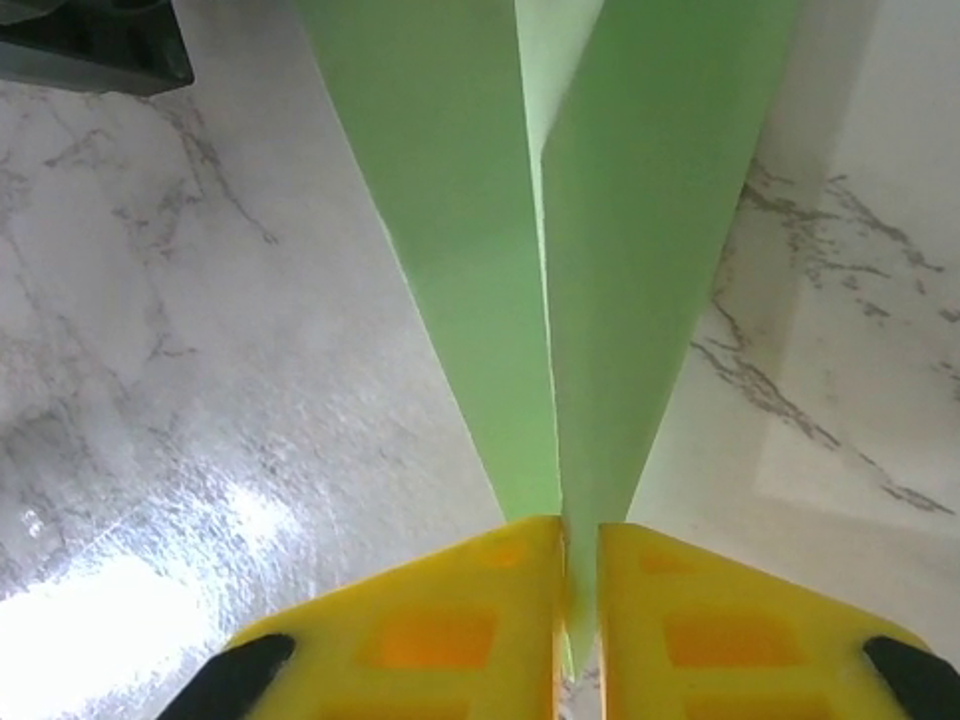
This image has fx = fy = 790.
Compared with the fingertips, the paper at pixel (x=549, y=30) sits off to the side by 0.5 cm to the left.
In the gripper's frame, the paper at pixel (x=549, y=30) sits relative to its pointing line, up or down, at 5.6 cm up.
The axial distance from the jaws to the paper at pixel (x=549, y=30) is 3.3 cm.
